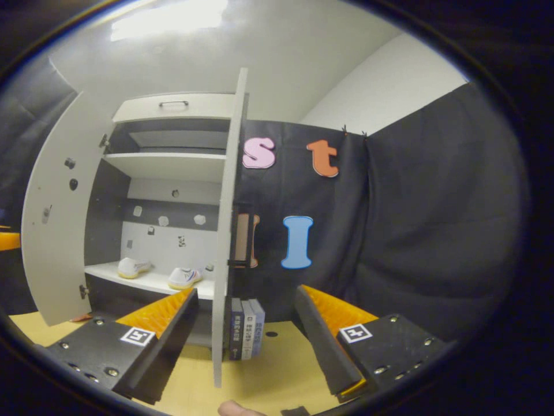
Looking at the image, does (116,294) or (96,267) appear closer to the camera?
(96,267)

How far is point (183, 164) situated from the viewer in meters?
0.553

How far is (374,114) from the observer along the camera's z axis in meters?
1.106

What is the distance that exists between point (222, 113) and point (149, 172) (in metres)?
0.387

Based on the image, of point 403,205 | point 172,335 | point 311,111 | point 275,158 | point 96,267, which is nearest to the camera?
point 172,335

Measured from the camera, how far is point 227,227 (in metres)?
0.220

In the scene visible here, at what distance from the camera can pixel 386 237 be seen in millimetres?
848

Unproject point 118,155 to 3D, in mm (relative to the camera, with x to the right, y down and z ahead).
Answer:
(-524, -214, 428)

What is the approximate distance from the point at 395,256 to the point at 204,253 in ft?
2.938

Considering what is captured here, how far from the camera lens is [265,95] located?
73.44 inches

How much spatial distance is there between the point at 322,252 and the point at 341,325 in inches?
36.08

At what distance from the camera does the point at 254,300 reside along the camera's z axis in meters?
0.640

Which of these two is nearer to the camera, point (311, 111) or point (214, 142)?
point (214, 142)

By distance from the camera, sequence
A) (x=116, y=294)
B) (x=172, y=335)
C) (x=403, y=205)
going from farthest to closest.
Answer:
(x=403, y=205) → (x=116, y=294) → (x=172, y=335)

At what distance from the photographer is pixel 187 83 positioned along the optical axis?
134.4 cm

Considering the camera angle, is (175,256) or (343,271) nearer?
(175,256)

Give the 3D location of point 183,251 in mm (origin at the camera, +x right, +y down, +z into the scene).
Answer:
(-364, 198, 644)

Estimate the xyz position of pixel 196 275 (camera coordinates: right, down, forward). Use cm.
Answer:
(-25.0, 24.8, 51.2)

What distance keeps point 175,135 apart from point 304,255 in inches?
34.91

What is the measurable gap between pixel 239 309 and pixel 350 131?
1.560 meters

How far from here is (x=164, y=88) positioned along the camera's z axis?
1.311 metres

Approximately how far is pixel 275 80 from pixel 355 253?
2046 mm

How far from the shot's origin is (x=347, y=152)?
1.086 metres
